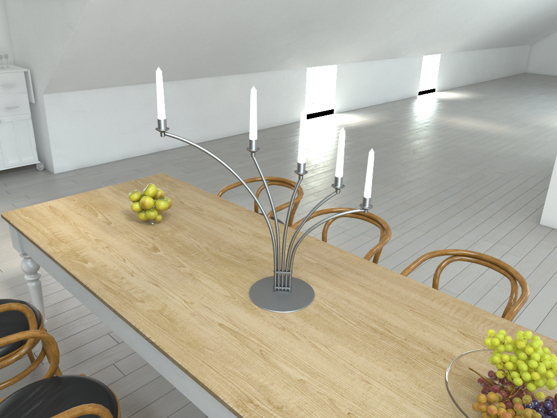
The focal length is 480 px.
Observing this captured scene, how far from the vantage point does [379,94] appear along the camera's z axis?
33.0 ft

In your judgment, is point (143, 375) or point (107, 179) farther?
point (107, 179)

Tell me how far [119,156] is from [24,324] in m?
4.12

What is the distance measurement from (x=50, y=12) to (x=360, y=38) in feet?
16.1

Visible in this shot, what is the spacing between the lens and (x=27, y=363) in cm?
266

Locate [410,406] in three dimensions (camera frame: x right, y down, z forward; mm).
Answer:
(386, 618, 1403)

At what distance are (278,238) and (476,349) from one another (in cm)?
79

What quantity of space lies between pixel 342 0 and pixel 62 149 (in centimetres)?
391

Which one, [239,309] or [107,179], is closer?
[239,309]

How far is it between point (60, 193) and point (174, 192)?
2622 millimetres

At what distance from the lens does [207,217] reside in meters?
2.60

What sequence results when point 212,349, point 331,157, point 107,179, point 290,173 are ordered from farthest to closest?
point 331,157
point 290,173
point 107,179
point 212,349

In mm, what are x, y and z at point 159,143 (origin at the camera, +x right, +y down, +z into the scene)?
(-1599, -684, 6458)

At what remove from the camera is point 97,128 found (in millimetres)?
5766

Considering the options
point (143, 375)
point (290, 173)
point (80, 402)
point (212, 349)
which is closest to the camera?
point (212, 349)

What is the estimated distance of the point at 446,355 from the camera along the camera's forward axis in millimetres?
1618

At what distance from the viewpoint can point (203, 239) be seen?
236 cm

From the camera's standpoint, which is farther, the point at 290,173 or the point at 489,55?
the point at 489,55

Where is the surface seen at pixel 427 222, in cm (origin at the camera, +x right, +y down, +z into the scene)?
(142, 26, 458)

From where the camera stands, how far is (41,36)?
192 inches

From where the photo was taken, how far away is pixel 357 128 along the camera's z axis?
8.07 meters

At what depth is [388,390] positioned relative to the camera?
146 centimetres

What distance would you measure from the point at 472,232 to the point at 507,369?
10.9ft
